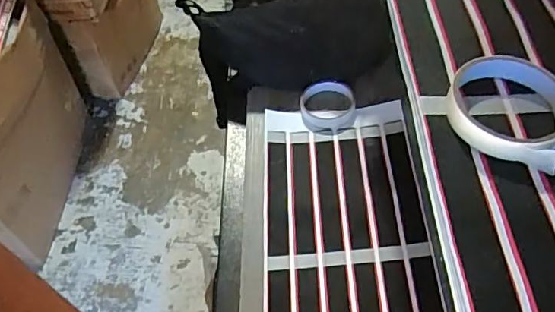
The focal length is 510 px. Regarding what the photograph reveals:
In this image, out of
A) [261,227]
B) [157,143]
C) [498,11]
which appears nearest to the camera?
[498,11]

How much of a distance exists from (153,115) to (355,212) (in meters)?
1.416

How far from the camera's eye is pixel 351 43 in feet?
2.462

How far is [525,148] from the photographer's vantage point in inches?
12.75

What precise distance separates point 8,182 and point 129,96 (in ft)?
2.158

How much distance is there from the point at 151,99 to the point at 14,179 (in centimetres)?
63.4

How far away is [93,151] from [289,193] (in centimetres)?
131.4

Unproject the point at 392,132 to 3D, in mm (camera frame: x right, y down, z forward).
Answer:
(170, -34, 732)

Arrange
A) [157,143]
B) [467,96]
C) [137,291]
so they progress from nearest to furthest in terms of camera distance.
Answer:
1. [467,96]
2. [137,291]
3. [157,143]

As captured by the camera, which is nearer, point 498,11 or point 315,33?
point 498,11

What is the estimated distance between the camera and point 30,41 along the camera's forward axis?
152.4cm

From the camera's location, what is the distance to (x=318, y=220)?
67.0cm

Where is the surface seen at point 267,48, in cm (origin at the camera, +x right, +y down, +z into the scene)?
(-1.2, -16.7, 79.1)

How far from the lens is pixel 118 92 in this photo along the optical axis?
6.606ft

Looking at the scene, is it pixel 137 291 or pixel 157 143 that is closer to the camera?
pixel 137 291

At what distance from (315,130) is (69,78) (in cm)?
127.9

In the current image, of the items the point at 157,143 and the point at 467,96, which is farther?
the point at 157,143

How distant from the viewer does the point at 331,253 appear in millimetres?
632

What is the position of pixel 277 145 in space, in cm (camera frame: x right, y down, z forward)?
(0.3, -1.5, 74.5)

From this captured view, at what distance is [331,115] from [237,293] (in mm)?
296

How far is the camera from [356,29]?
2.360 ft

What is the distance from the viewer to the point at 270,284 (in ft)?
2.042

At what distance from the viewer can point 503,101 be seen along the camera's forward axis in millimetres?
368
